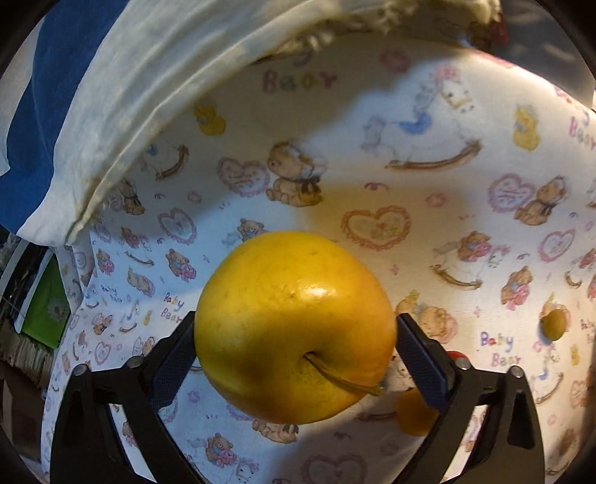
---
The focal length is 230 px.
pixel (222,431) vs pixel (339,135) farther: Pixel (222,431)
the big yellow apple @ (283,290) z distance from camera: 0.074 m
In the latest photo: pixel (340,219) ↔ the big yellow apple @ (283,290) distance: 0.057 m
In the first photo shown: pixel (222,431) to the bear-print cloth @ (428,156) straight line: 0.187 m
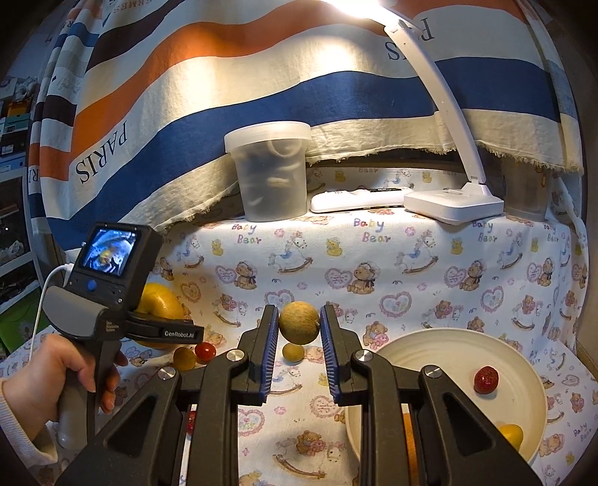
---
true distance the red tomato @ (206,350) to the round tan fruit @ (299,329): 0.176 m
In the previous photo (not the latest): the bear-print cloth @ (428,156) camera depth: 0.072 m
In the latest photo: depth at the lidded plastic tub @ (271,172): 0.237 m
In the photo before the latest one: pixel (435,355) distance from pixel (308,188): 0.091 m
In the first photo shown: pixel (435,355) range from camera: 0.069 m
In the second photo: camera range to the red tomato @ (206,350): 0.235 m
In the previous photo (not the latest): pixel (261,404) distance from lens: 0.073 m
